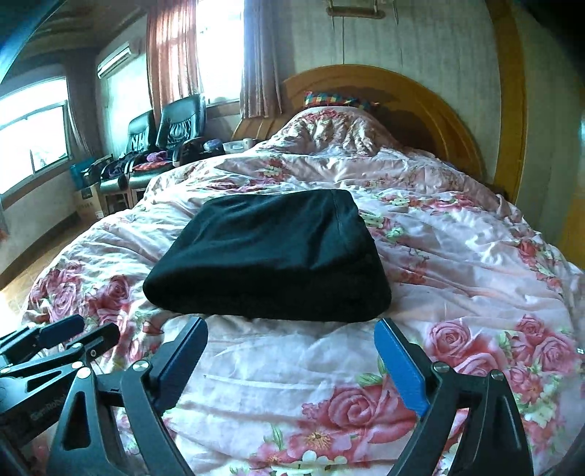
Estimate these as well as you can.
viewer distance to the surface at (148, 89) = 1604mm
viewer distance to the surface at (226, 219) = 321mm
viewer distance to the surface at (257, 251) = 260mm
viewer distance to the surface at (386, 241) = 365mm
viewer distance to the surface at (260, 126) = 1665mm
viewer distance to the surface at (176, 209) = 446mm
